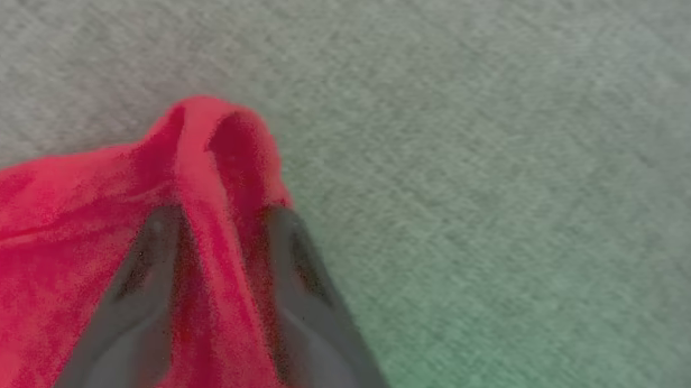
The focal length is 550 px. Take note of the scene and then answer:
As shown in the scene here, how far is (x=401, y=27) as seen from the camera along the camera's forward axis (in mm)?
114

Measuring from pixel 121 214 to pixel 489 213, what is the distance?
7.1 cm

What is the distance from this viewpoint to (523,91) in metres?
0.120

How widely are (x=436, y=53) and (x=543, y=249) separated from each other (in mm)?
43

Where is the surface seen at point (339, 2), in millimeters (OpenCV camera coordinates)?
(-1, -38, 111)

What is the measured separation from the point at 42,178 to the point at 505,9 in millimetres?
96

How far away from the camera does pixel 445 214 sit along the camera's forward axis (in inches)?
4.61

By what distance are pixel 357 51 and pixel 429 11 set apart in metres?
0.017

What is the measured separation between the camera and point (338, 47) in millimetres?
111

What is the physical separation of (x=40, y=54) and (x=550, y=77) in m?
0.101

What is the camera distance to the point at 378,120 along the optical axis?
113mm

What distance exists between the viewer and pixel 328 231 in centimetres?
11.3

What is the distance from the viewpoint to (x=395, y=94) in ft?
0.374

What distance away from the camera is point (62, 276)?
93mm

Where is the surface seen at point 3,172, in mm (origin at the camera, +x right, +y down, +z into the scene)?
(-62, -3, 91)

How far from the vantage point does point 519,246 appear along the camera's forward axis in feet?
0.395

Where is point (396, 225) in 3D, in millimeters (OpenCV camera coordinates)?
(9, 6, 115)
